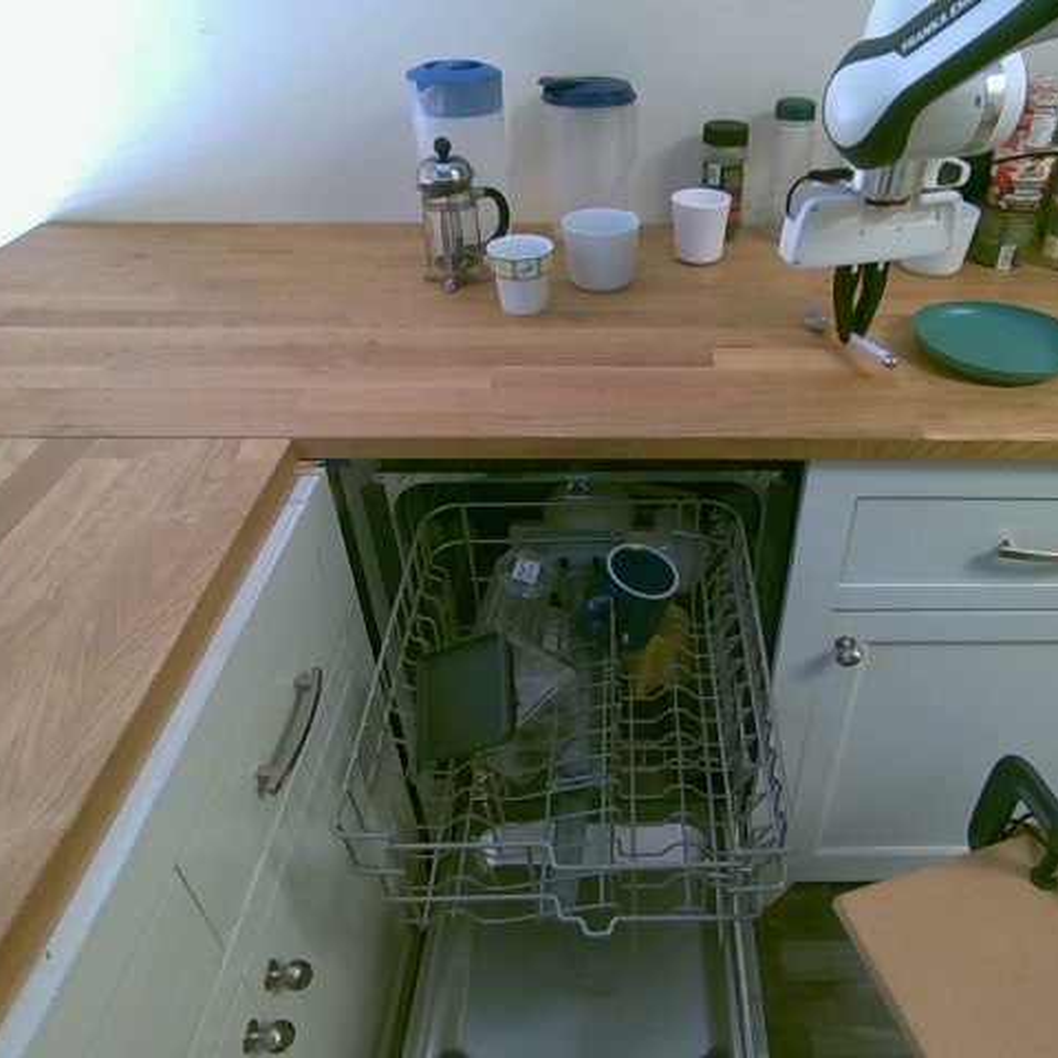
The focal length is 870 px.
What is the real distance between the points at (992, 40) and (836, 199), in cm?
26.5
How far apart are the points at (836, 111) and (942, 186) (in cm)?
20.5
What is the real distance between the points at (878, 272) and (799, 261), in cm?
10.5
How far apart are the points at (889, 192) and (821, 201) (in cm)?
6.6
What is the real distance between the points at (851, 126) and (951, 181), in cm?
21.1
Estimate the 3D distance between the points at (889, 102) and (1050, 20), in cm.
13.1
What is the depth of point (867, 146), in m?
0.725
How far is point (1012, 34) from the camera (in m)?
0.599
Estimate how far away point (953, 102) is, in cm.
71.5
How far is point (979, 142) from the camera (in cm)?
75.6
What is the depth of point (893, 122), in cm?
69.9
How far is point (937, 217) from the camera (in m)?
0.918
